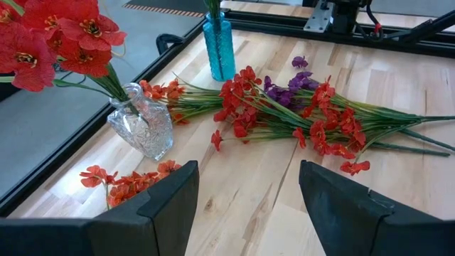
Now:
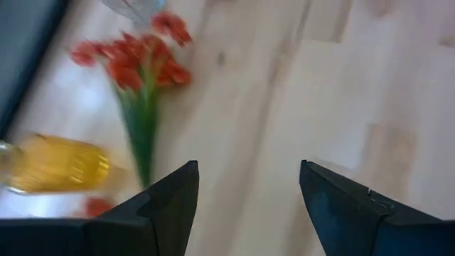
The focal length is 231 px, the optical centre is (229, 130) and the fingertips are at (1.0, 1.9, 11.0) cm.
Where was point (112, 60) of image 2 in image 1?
[115, 189]
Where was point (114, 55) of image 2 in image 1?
[118, 185]
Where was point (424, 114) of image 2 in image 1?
out of view
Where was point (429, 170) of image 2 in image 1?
out of view
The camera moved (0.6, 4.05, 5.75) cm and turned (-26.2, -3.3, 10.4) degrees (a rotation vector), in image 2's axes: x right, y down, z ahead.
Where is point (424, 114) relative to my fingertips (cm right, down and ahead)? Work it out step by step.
Same point in image 1: out of view, so can't triangulate
Estimated depth ≈ 21.5 cm
Right of the camera ≈ 18.4 cm
Down from the camera ≈ -1.4 cm
Offset = (right, down, depth) − fingertips = (18.4, -1.4, 21.5) − (1.0, 1.9, 11.0) = (17.4, -3.3, 10.5) cm
Between the fingers? no
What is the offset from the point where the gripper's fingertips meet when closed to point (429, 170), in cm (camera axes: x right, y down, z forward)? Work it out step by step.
Same point in image 1: out of view, so can't triangulate
Estimated depth ≈ 20.5 cm
Right of the camera ≈ 18.0 cm
Down from the camera ≈ 3.6 cm
Offset = (right, down, depth) − fingertips = (18.0, 3.6, 20.5) − (1.0, 1.9, 11.0) = (17.0, 1.7, 9.5) cm
Between the fingers? no
